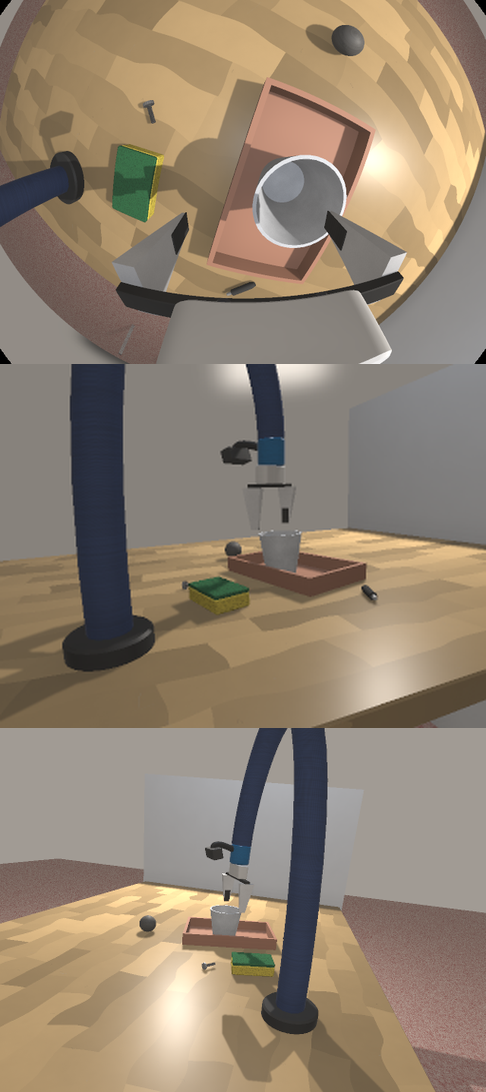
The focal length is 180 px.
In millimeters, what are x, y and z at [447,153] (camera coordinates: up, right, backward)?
(61, 429, -206)

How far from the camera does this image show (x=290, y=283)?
266mm

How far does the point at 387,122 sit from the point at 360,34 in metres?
0.131

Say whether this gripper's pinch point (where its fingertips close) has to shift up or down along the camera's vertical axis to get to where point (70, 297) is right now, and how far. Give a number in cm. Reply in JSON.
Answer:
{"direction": "down", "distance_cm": 144.6}

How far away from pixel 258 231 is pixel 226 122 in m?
0.144

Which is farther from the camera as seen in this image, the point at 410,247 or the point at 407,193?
the point at 410,247

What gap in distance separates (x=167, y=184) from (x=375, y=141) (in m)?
0.289

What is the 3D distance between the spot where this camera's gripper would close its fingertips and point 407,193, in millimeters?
291

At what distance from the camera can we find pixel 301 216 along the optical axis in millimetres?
186

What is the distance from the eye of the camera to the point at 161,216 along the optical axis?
9.15 inches

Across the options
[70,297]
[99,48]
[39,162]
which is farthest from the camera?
[70,297]

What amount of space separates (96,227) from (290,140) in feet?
1.100

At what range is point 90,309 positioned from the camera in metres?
1.246

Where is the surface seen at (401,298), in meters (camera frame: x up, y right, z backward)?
(-0.341, 0.463, -0.313)

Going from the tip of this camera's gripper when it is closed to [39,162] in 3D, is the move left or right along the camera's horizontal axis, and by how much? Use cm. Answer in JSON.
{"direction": "left", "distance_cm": 43.4}

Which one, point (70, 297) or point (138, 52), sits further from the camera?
point (70, 297)

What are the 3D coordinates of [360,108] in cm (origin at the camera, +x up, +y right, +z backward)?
(9.7, 15.5, -19.5)

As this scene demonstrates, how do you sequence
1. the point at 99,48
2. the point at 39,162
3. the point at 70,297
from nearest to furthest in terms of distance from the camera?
1. the point at 99,48
2. the point at 39,162
3. the point at 70,297

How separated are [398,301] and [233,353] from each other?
24.44 inches

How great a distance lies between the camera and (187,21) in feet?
0.540

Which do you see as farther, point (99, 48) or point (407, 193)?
point (407, 193)

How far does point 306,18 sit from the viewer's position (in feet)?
0.535

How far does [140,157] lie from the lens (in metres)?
0.184

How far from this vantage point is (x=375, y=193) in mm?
226

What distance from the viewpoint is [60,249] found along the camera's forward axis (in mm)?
1013

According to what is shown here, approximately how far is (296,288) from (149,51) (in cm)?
42.3

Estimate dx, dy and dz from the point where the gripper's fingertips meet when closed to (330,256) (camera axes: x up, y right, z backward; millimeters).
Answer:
(-89, 127, -126)
